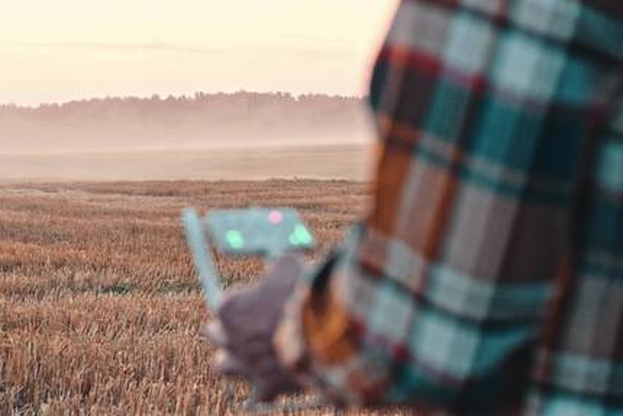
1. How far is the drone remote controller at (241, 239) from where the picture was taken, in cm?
149.1
